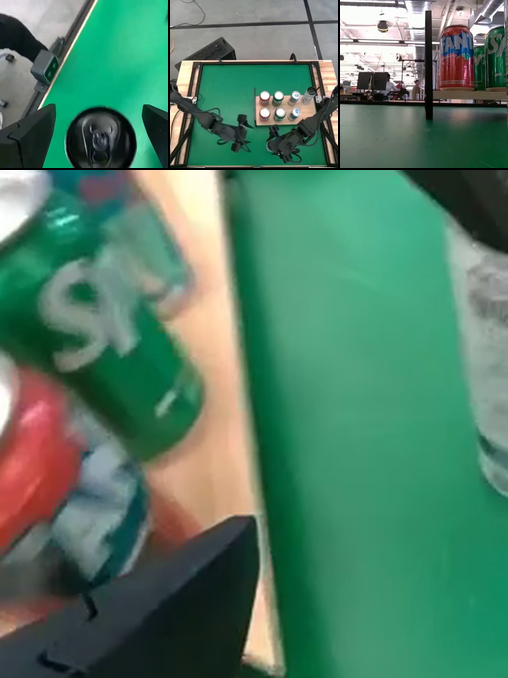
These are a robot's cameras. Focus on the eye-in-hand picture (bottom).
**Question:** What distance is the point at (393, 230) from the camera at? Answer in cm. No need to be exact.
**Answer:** around 42 centimeters

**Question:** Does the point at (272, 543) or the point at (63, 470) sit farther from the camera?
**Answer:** the point at (272, 543)

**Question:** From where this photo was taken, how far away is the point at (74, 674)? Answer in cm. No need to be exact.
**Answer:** around 6 centimeters

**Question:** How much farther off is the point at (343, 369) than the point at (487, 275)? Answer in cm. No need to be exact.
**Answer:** around 19 centimeters

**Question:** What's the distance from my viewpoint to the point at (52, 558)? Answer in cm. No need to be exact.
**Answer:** around 18 centimeters

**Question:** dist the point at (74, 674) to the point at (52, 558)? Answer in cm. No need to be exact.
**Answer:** around 13 centimeters

